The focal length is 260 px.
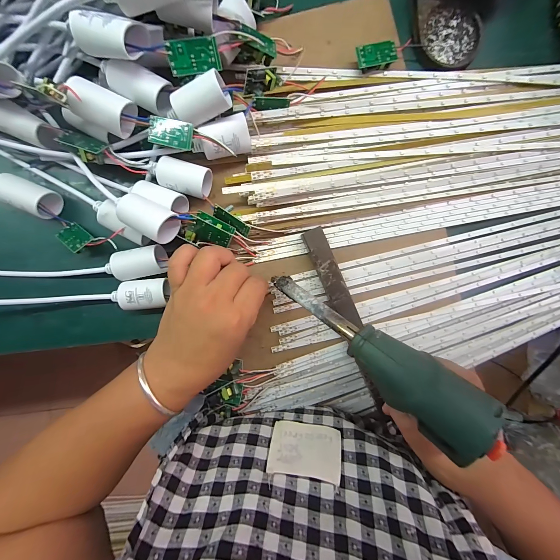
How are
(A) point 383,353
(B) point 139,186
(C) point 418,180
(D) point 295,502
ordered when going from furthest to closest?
1. (C) point 418,180
2. (B) point 139,186
3. (D) point 295,502
4. (A) point 383,353

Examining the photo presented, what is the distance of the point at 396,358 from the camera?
16.5 cm

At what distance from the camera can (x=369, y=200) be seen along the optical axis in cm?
25.7

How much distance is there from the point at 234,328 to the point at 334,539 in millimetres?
157

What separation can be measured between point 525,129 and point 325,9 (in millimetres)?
233

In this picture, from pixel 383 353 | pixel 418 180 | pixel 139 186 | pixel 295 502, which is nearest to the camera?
pixel 383 353

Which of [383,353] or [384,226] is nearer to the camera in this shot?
[383,353]

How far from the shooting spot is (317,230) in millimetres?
248

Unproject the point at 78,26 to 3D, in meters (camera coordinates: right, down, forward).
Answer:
(-0.139, -0.175, 0.177)

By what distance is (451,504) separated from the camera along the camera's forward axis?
180 mm

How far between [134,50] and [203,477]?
0.33m

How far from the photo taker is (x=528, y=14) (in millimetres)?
274

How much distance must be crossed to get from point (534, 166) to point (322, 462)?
0.36 metres

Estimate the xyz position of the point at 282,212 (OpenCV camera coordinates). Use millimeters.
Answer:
(2, -64, 245)

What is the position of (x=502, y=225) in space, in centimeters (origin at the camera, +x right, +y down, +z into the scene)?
(24.1, -5.9, 27.8)

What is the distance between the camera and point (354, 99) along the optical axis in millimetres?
253

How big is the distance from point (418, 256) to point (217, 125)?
0.24 meters

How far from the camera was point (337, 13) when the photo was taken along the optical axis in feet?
0.85

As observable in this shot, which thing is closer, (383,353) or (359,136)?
(383,353)

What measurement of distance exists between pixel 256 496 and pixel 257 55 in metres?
0.35

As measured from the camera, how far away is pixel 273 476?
200 mm

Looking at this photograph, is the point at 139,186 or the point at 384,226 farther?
the point at 384,226

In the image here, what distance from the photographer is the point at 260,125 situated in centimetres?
25.1
